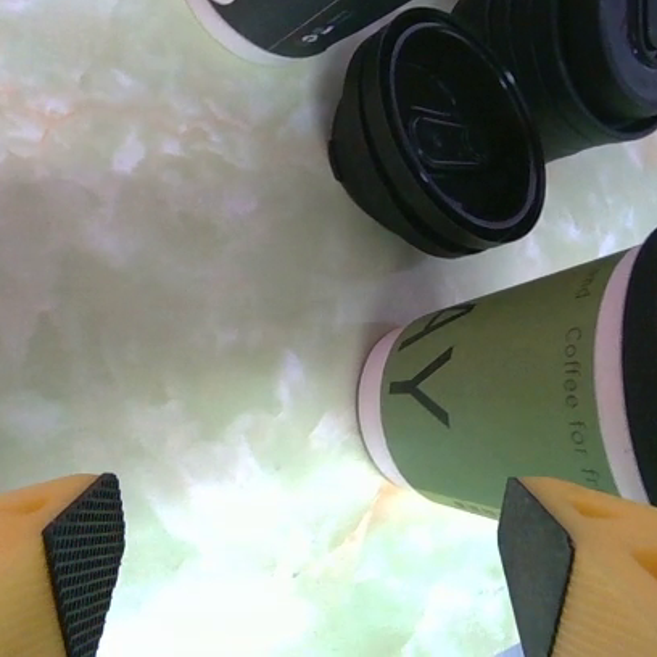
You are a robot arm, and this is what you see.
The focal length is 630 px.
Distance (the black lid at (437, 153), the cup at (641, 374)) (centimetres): 12.8
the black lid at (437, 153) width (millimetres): 88
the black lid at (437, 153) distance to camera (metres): 0.235
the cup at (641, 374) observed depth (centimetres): 12.6
